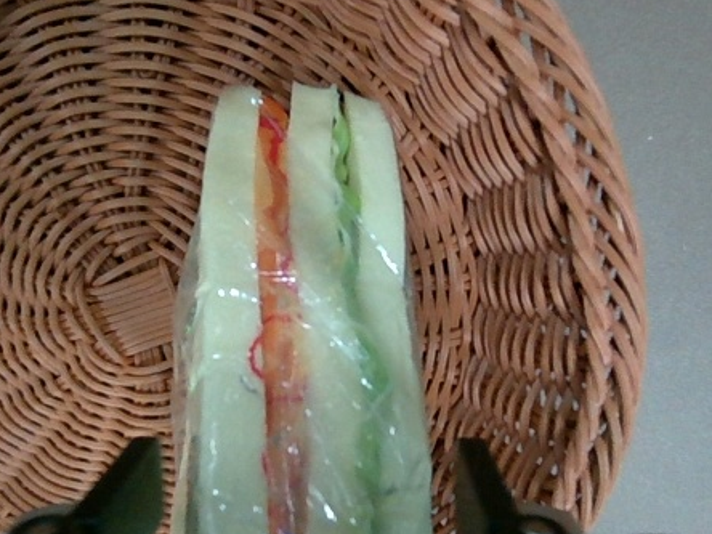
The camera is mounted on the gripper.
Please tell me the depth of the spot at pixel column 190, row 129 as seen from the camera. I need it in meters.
Approximately 0.19 meters
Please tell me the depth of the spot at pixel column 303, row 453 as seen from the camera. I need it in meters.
Approximately 0.12 meters
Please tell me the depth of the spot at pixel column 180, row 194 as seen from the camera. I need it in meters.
Approximately 0.19 meters
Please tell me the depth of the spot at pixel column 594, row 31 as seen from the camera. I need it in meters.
Approximately 0.20 meters
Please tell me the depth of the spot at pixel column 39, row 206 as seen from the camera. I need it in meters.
Approximately 0.20 meters
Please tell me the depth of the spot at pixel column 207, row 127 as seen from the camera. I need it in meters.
Approximately 0.19 meters
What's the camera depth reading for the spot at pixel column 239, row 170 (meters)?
Approximately 0.15 meters
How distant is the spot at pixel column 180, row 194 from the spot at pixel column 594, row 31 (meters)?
Approximately 0.14 meters
